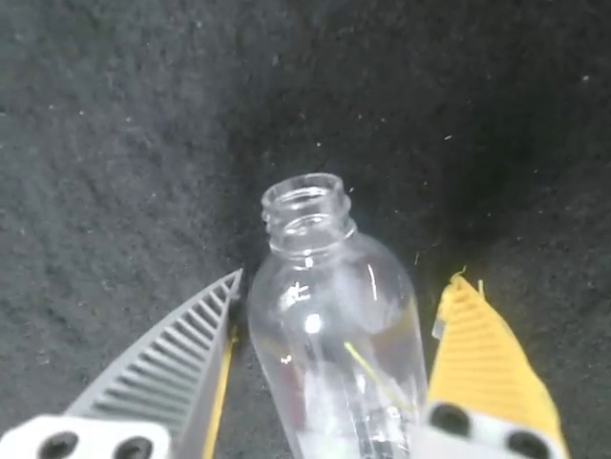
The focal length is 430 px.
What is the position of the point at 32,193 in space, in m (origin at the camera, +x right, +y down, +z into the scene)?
(-0.074, -0.009, 0.124)

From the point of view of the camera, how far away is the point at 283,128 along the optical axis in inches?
4.47

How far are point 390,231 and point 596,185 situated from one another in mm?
55

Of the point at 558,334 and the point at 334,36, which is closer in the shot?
the point at 334,36

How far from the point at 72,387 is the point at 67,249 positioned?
0.183ft

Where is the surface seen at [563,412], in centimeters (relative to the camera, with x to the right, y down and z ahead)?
(9.2, 6.4, 14.8)

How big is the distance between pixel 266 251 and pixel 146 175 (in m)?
0.04

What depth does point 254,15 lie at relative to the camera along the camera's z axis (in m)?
0.10

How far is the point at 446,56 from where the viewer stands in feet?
0.34

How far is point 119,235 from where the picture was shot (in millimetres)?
128

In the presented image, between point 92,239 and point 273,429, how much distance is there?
0.300 feet

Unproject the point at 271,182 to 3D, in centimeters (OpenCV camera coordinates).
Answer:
(-0.6, -1.1, 12.0)

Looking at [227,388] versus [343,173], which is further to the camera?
[227,388]

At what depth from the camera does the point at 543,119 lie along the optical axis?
110 mm

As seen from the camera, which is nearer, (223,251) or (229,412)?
(223,251)

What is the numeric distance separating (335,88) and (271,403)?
10.7 cm

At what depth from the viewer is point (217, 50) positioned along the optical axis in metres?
0.11

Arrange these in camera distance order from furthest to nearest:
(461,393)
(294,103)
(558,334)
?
(558,334) → (294,103) → (461,393)

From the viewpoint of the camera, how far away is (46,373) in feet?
0.49

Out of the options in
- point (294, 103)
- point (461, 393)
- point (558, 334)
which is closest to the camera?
point (461, 393)

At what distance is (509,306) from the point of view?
0.434 feet

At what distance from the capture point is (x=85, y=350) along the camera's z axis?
0.479 ft
